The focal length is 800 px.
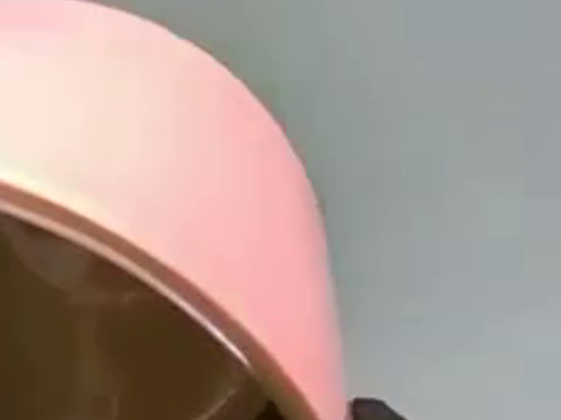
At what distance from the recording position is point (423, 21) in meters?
0.175

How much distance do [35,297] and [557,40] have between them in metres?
0.124

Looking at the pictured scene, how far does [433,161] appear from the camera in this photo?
0.611 ft

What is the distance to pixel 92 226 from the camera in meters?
0.068

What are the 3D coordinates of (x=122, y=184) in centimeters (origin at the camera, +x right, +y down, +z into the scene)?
(-1.5, -0.2, 7.8)

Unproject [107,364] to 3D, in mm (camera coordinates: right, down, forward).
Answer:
(-33, 29, 149)

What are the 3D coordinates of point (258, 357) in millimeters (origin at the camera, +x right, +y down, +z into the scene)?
(-2, 14, 73)

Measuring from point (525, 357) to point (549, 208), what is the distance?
41mm

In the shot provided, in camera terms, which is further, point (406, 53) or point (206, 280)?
point (406, 53)

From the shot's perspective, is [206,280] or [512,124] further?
[512,124]

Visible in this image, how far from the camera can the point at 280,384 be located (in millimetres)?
74

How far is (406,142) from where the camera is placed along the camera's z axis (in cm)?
18.4

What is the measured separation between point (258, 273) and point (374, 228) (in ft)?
0.335

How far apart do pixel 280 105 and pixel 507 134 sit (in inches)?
2.10

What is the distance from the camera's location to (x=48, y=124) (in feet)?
0.270

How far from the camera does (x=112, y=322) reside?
0.489ft

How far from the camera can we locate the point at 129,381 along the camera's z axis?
0.149 meters

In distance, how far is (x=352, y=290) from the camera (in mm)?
194

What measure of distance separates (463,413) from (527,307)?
0.110 ft
